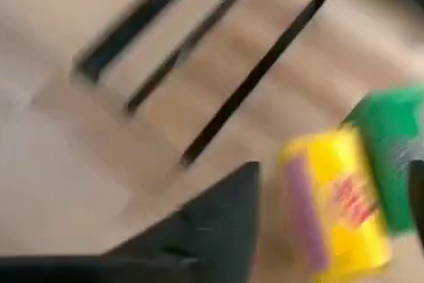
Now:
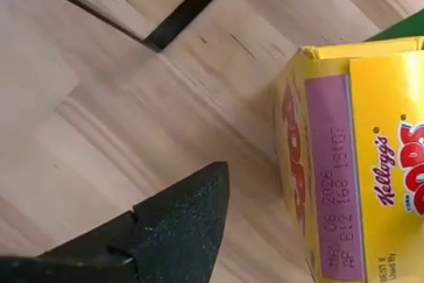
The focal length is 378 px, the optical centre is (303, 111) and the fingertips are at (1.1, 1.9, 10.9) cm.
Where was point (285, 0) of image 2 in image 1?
[273, 118]
